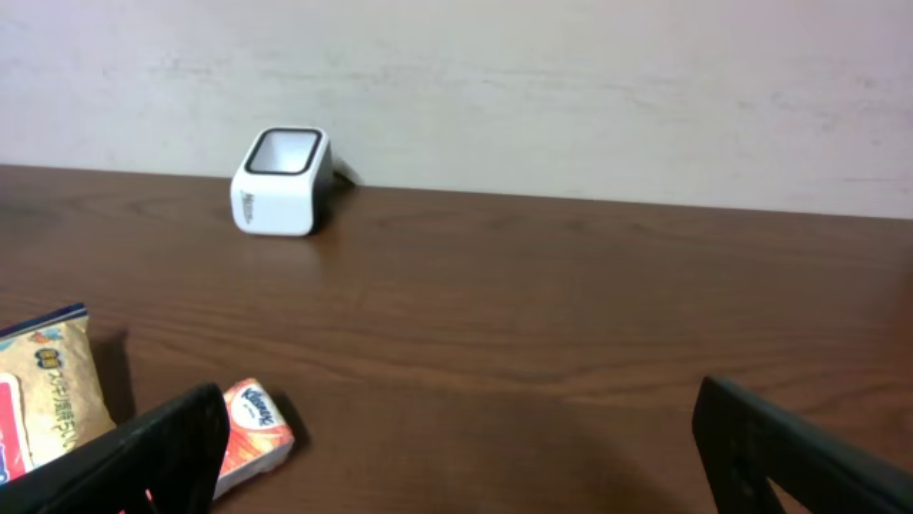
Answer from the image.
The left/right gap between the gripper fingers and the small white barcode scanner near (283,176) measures 0.178m left.
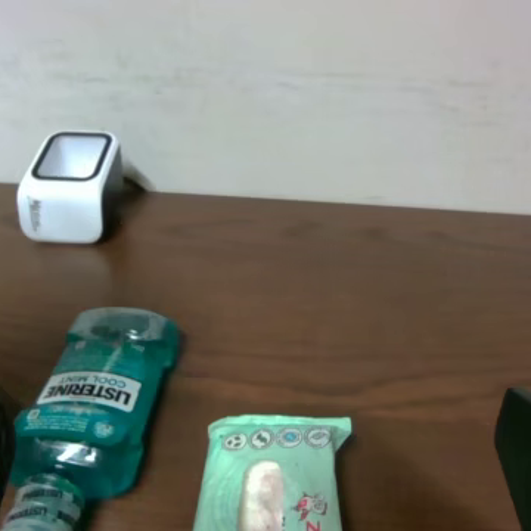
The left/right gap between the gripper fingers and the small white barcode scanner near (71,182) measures 0.178m left.
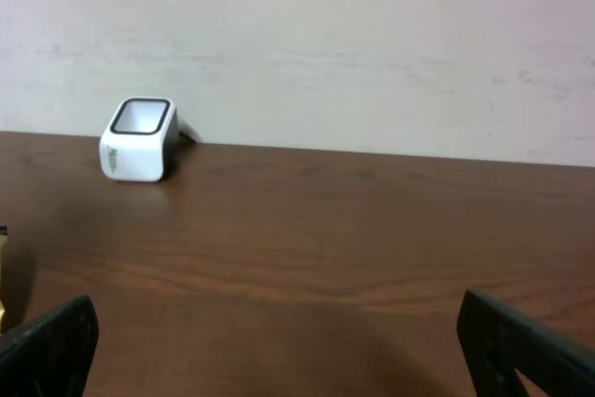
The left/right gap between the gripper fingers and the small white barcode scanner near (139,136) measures 0.177m left.
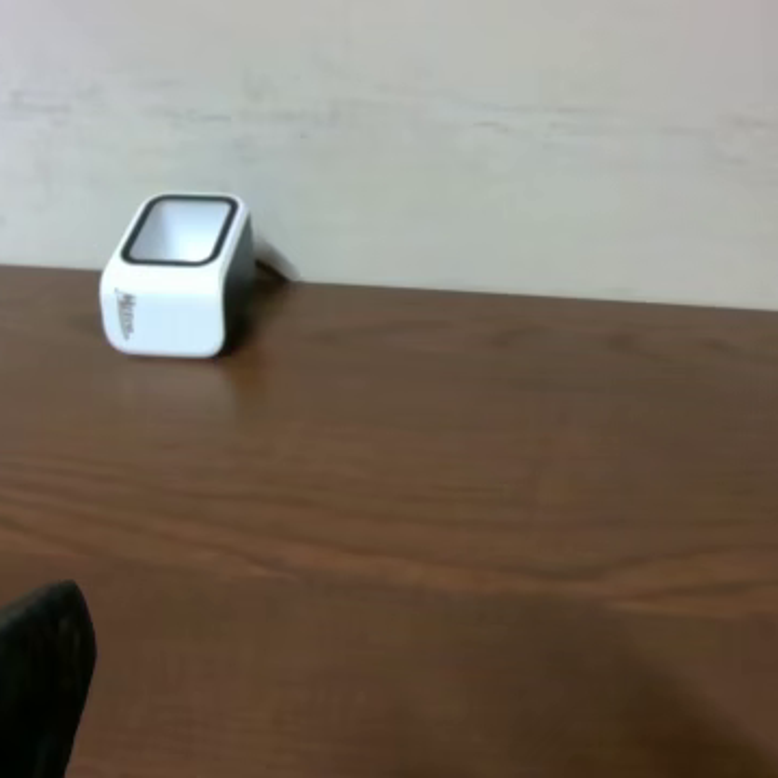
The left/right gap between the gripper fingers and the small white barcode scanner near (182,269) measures 0.173m left.
